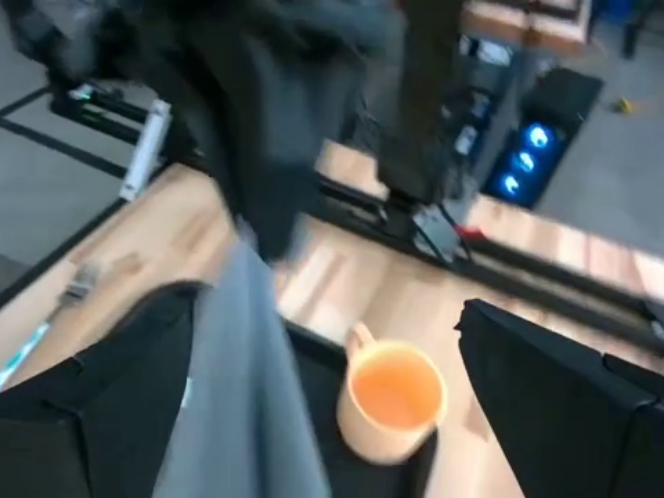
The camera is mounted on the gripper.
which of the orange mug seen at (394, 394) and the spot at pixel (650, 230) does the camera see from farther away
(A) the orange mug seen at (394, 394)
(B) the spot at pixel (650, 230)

B

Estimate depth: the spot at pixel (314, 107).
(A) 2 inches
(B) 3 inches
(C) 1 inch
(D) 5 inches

D

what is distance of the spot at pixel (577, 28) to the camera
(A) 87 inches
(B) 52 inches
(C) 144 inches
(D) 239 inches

B

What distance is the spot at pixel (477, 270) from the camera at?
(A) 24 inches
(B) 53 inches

A

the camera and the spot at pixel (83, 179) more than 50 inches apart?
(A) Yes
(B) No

A

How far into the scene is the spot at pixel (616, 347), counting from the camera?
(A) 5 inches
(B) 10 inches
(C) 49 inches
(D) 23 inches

D

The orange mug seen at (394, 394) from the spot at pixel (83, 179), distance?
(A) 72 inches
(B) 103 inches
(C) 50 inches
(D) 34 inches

A

